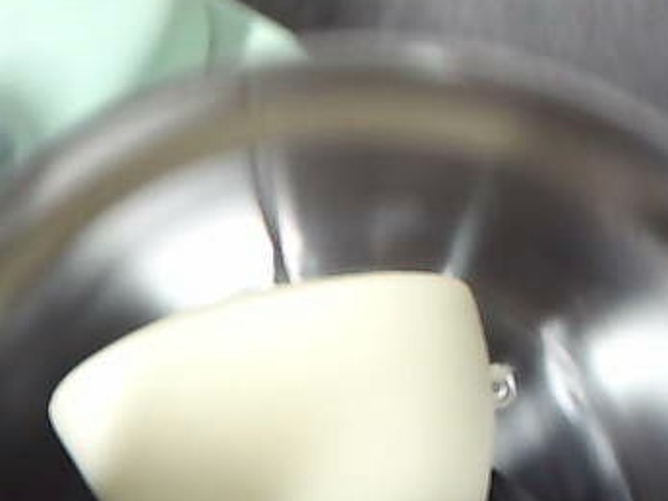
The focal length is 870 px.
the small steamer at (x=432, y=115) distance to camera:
12.8 cm.
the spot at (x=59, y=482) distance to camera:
14.2 cm.
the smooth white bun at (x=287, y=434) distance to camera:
10.3 cm.
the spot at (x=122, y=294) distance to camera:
13.7 cm.
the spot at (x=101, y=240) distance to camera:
13.2 cm.
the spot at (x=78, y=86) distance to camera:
18.4 cm.
